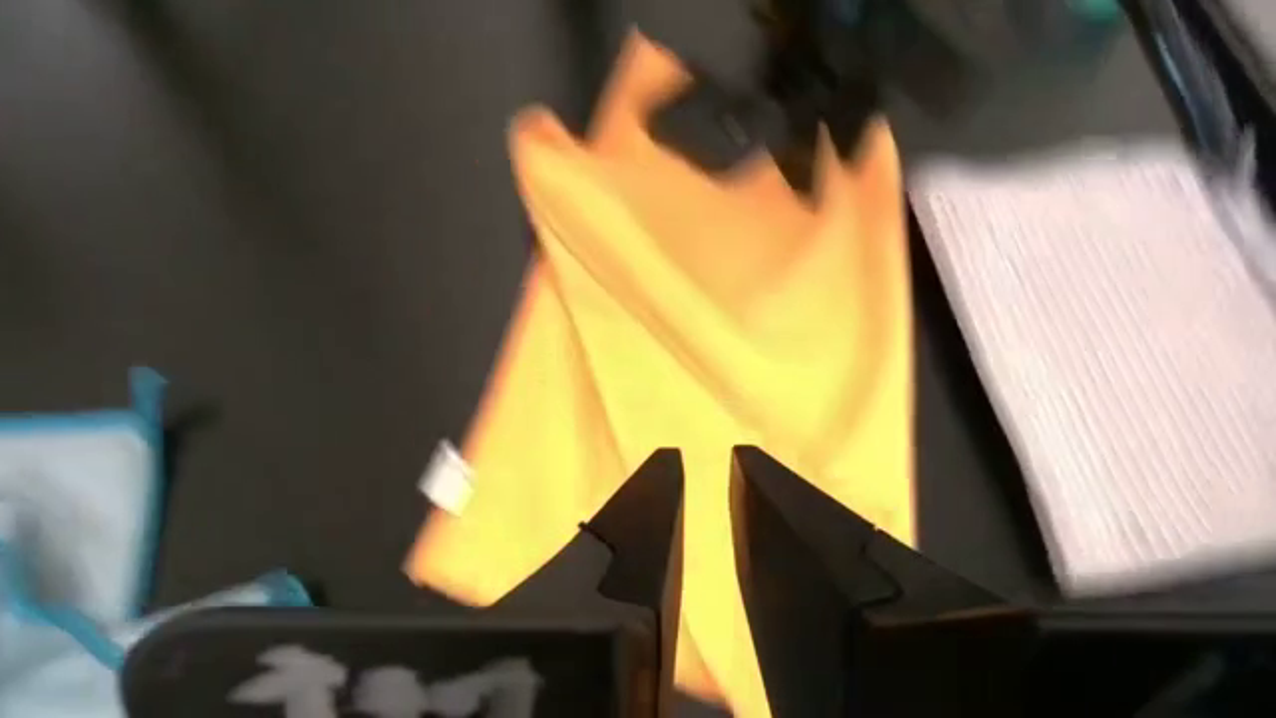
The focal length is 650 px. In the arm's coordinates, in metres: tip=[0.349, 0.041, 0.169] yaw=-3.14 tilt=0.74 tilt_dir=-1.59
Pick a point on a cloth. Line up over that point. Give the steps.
Cloth: pixel (710, 332)
Where the gripper would land: (657, 560)
Offset right in the image ≈ 0.025 m
Offset up in the image ≈ 0.105 m
Image right, in the arm's axes = (cos(yaw), sin(yaw)) = (cos(-3.14), sin(-3.14)) = (-1.000, -0.002)
Image up, in the arm's axes = (-sin(yaw), cos(yaw)) = (0.002, -1.000)
Move = offset right × image right + offset up × image up = 0.025 × (-1.000, -0.002) + 0.105 × (0.002, -1.000) = (-0.025, -0.105) m
Goal = tip + move = (0.349, 0.041) + (-0.025, -0.105) = (0.324, -0.064) m
Length of the move = √((-0.025)² + (-0.105)²) = 0.108 m
Lined up already (within 0.02 m)? 0.108 ≥ 0.02, so no
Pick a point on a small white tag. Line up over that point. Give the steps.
Small white tag: pixel (445, 485)
Where the gripper would land: (657, 560)
Offset right in the image ≈ -0.091 m
Offset up in the image ≈ 0.030 m
Image right, in the arm's axes = (cos(yaw), sin(yaw)) = (cos(-3.14), sin(-3.14)) = (-1.000, -0.002)
Image up, in the arm's axes = (-sin(yaw), cos(yaw)) = (0.002, -1.000)
Move = offset right × image right + offset up × image up = -0.091 × (-1.000, -0.002) + 0.030 × (0.002, -1.000) = (0.091, -0.030) m
Goal = tip + move = (0.349, 0.041) + (0.091, -0.030) = (0.440, 0.011) m
Length of the move = √(0.091² + (-0.030)²) = 0.096 m
Lined up already (within 0.02 m)? 0.096 ≥ 0.02, so no
